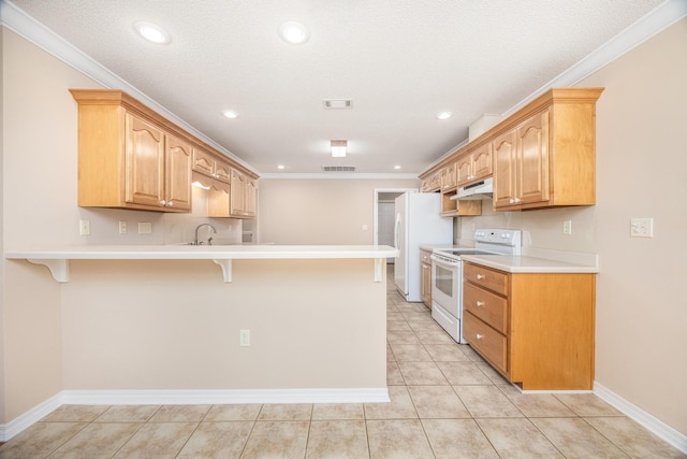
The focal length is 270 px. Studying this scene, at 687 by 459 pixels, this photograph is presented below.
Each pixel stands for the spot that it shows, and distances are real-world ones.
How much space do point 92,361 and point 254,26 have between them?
2391 millimetres

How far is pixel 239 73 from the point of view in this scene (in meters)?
2.02

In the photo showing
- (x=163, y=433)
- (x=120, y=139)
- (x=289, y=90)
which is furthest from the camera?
(x=289, y=90)

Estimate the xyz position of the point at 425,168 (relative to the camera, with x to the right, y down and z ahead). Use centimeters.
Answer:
(163, -122, 529)

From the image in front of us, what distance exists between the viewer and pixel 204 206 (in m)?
3.62

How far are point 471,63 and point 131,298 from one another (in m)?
2.87

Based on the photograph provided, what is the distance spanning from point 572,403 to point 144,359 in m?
2.88

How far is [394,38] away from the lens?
1642 mm

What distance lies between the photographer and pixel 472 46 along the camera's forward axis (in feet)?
5.65

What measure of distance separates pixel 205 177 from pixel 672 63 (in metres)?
3.79

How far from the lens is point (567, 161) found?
73.9 inches

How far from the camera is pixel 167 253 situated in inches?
58.7

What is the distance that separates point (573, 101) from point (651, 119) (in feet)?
1.45

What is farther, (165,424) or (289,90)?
(289,90)

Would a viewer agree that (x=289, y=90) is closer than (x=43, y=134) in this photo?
No

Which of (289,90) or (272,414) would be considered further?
(289,90)

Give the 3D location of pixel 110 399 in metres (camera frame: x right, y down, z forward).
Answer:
(-1.56, 1.13, 1.78)

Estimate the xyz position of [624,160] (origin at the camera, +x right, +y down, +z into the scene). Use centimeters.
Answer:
(178, -44, 169)

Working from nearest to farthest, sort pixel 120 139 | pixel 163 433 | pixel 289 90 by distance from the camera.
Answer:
1. pixel 163 433
2. pixel 120 139
3. pixel 289 90

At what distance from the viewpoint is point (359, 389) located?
5.92 feet

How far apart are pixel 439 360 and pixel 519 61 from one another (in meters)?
2.42

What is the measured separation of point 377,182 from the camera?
5.89m

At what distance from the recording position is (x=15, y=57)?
59.1 inches
